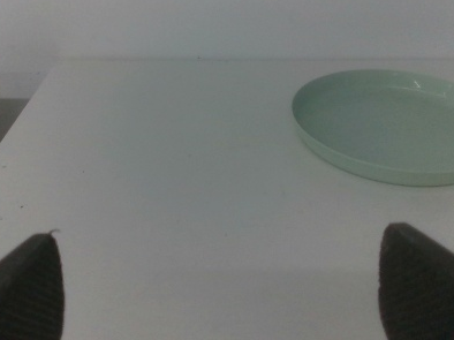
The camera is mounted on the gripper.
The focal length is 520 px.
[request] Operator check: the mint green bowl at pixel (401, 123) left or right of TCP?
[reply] Right
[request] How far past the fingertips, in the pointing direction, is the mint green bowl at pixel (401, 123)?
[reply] 35.2 centimetres
